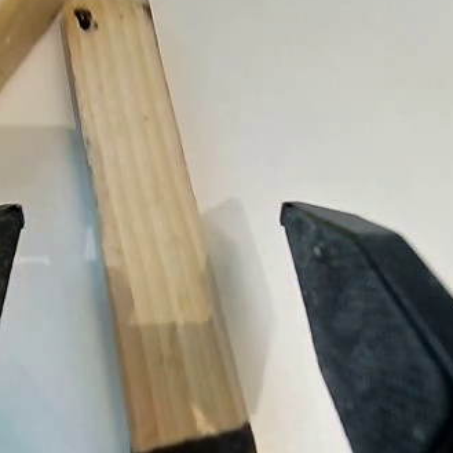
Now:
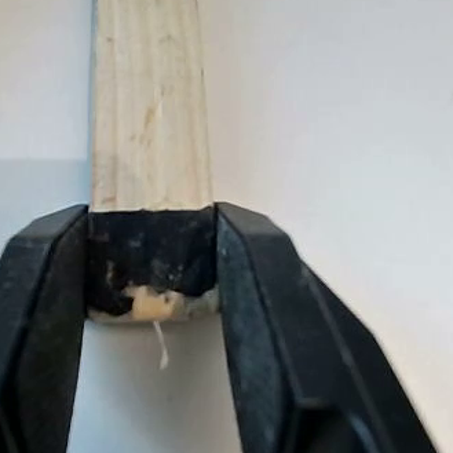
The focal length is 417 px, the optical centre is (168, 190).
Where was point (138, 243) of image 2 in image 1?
moved
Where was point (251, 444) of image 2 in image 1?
on the gripper
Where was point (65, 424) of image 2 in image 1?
on the gripper
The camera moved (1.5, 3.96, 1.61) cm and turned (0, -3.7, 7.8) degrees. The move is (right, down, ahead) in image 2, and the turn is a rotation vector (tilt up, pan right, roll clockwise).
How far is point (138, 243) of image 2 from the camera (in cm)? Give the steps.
Same point in image 1: it moved, so can't triangulate
Depth ≈ 9.1 cm
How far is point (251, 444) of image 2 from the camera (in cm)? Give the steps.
Same point in image 1: it moves with the camera, so can't triangulate
Depth ≈ 6.8 cm
